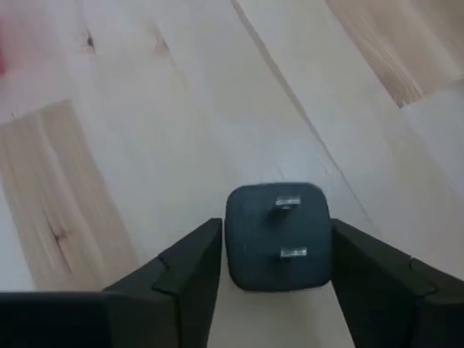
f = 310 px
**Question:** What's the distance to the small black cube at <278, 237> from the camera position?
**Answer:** The camera is 92 mm from the small black cube at <278, 237>.

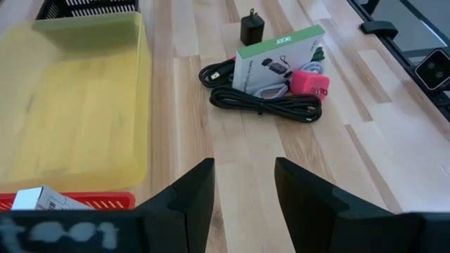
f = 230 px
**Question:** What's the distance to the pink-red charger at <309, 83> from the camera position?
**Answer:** The camera is 290 mm from the pink-red charger at <309, 83>.

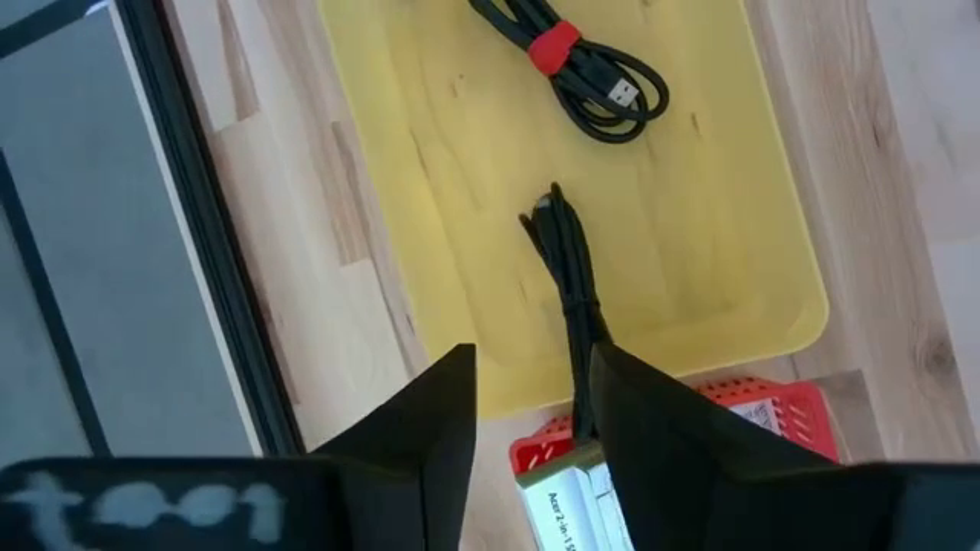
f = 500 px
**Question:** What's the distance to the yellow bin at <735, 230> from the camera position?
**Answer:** The camera is 278 mm from the yellow bin at <735, 230>.

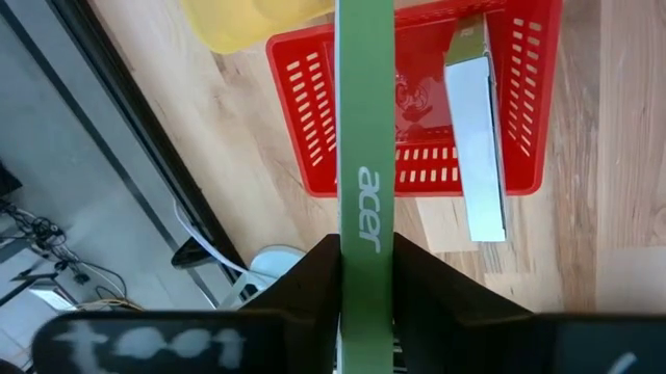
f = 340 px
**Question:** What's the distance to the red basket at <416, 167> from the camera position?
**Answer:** The camera is 242 mm from the red basket at <416, 167>.

